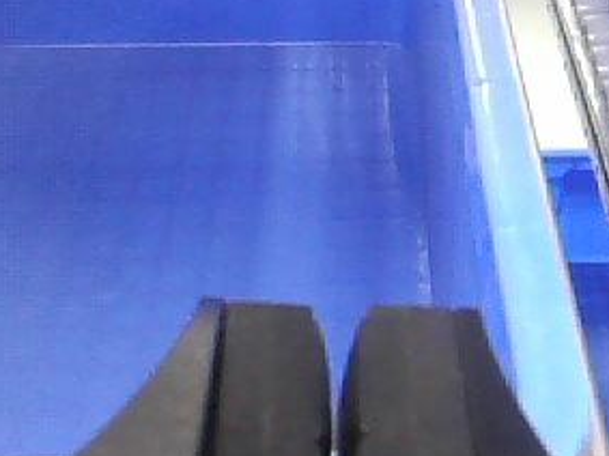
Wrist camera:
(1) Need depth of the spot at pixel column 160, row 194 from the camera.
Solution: 20.3 inches
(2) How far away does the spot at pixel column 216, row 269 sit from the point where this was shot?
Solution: 18.7 inches
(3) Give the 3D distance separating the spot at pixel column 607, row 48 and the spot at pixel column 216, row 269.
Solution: 11.5 inches
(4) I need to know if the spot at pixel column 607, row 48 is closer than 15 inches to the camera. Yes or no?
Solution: No
